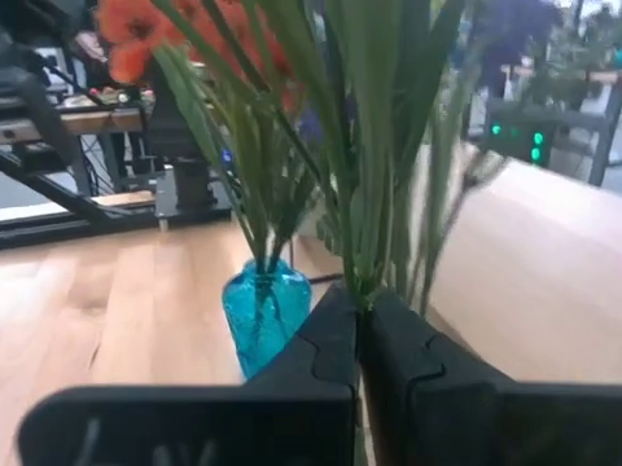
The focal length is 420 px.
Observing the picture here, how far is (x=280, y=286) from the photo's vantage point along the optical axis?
31.8 cm

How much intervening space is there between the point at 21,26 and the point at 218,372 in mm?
300

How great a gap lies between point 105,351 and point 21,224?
0.346 m

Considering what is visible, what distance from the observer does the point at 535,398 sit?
36mm

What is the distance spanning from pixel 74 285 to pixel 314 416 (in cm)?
52.9

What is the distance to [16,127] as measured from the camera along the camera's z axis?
0.226 m

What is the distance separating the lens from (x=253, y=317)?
320 millimetres

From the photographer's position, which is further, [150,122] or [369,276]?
[150,122]

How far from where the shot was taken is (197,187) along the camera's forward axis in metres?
0.634

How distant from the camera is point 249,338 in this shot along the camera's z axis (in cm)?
32.7

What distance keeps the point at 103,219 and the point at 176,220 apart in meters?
0.103

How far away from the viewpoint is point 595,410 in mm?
35

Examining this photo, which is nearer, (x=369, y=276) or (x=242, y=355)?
(x=369, y=276)

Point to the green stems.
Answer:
[353,154]

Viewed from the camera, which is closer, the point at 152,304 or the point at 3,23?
the point at 3,23

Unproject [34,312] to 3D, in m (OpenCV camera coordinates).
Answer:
(-0.289, 0.083, 0.440)

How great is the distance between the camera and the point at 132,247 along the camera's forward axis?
22.28 inches

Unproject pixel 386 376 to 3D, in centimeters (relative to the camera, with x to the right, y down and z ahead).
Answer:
(1.3, 2.5, 7.3)
